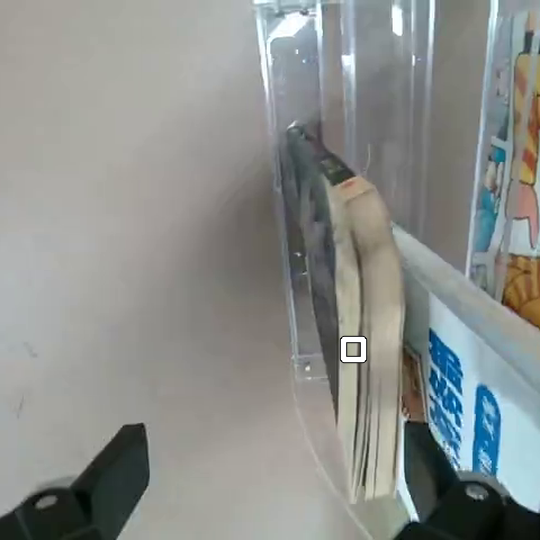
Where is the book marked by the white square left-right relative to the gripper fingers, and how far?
Right by 2.8 cm
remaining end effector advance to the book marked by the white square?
2.1 cm
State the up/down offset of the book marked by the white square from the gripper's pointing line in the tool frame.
Up by 2.2 cm
